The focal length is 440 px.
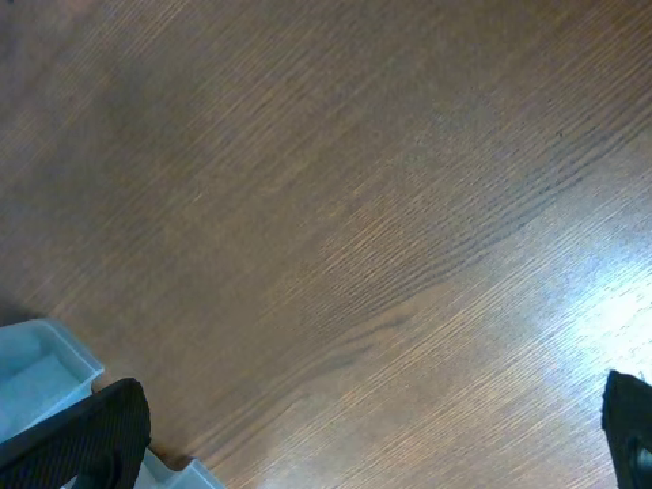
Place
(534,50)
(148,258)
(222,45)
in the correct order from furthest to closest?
(148,258) > (222,45) > (534,50)

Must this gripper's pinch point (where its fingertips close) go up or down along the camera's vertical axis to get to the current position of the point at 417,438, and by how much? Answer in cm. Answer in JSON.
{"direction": "down", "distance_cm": 11.4}

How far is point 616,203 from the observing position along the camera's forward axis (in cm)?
29.0

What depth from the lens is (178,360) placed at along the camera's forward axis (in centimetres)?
35.5

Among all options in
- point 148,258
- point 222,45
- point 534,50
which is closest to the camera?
point 534,50

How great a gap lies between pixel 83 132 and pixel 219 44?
12.4 cm

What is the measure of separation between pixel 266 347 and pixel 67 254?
0.173 meters

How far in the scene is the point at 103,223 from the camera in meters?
0.349

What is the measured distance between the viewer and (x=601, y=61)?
0.281m

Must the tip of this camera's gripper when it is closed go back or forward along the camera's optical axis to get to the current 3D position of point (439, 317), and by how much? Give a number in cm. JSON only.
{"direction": "forward", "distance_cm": 22.5}

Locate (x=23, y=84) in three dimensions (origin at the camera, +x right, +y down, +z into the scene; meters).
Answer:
(-0.227, -0.120, 0.345)

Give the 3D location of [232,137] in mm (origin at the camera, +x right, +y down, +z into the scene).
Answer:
(-67, -78, 326)

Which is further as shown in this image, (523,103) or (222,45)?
(222,45)

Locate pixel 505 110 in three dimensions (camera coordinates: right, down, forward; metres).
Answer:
(0.124, -0.092, 0.294)

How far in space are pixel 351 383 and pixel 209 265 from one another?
140 mm

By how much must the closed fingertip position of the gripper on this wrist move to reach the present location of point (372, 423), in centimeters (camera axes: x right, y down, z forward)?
(3.0, 10.3, 24.3)

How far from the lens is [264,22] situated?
1.024 ft

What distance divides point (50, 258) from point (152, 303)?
0.089 meters

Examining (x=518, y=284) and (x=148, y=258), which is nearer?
(x=518, y=284)

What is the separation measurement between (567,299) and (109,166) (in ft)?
1.155

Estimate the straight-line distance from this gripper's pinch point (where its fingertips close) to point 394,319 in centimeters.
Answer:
23.5

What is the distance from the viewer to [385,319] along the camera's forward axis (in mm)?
326

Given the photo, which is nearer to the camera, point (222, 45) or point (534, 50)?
point (534, 50)

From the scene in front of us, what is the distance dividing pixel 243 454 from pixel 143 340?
0.397 ft

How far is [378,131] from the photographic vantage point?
1.014ft

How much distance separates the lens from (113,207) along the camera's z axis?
347 mm

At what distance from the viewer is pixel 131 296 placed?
1.161 ft
